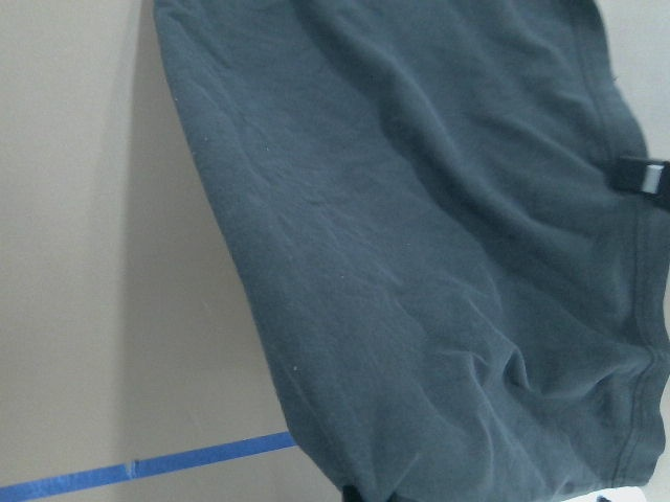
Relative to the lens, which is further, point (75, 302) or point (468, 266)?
point (468, 266)

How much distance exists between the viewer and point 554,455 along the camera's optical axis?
33.4 cm

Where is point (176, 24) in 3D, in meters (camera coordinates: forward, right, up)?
(0.304, -0.099, 0.143)

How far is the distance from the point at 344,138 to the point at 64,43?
184mm

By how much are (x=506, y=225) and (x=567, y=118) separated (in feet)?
0.356

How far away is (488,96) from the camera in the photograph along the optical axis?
371mm

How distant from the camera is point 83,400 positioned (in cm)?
27.9

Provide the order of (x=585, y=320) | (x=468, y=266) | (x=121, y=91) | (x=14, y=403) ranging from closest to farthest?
(x=14, y=403) < (x=121, y=91) < (x=468, y=266) < (x=585, y=320)

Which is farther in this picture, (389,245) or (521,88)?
(521,88)

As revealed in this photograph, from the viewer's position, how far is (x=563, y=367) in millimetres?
349

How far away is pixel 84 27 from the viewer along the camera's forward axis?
30.3cm

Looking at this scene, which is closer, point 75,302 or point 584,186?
point 75,302

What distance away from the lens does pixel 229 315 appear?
0.994 feet

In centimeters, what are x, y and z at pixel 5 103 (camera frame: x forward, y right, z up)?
(29.0, -19.7, 9.0)

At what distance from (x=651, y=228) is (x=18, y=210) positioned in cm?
44.4

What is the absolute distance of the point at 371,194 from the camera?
32.8 centimetres

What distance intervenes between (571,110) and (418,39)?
0.136m

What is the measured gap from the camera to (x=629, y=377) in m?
0.366

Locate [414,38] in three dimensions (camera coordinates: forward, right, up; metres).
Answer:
(0.359, 0.058, 0.159)

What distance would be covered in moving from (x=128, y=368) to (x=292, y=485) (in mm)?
123

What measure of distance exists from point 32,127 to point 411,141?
241 mm

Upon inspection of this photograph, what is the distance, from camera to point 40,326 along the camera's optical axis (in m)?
0.280

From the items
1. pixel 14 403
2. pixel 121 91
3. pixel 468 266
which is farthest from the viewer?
pixel 468 266
